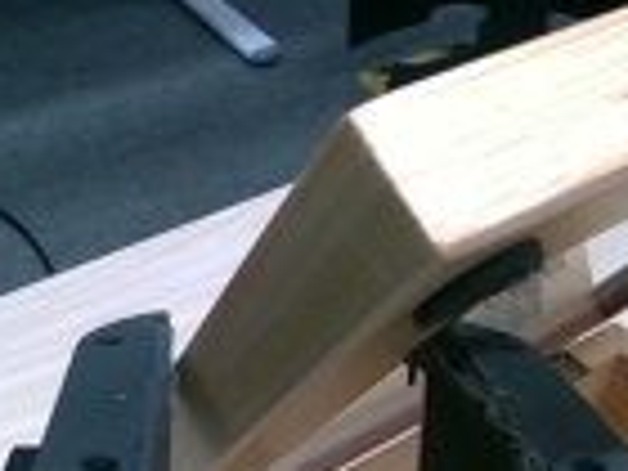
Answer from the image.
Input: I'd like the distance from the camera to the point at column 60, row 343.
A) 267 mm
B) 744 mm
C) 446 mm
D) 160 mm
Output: C)
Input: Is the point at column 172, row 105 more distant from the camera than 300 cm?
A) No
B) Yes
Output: A)
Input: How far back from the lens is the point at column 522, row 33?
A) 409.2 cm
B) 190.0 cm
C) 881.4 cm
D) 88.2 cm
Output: B)
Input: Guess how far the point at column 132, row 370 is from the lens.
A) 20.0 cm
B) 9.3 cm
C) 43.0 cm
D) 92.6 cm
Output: B)
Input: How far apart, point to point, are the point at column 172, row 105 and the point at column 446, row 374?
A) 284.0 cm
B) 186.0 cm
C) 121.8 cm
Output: B)
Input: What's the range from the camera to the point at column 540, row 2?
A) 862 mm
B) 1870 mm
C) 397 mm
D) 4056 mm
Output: B)
